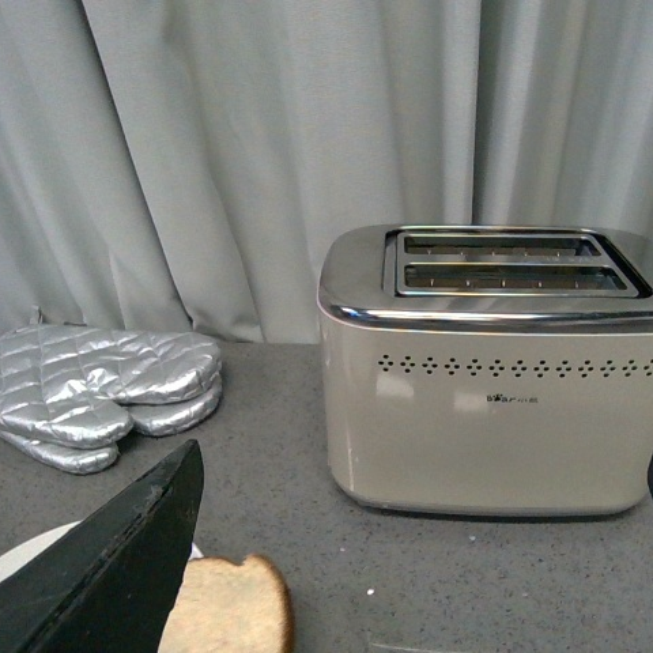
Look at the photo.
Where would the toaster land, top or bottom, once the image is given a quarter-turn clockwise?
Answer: bottom
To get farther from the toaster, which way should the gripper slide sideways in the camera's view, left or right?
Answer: left
